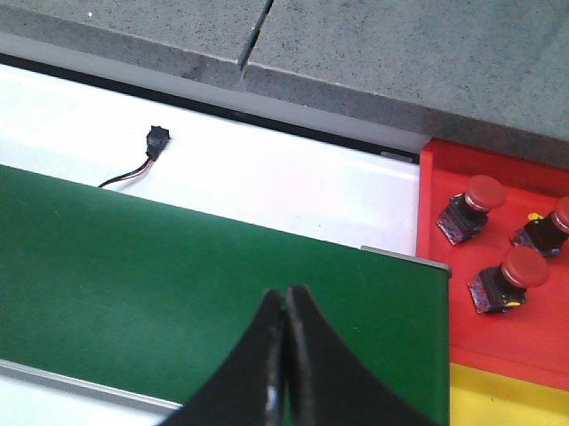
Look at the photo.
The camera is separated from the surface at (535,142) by 44.8 cm.
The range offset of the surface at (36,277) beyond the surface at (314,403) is 26.4 cm.
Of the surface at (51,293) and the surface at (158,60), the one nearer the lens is the surface at (51,293).
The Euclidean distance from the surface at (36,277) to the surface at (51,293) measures 1.8 cm.
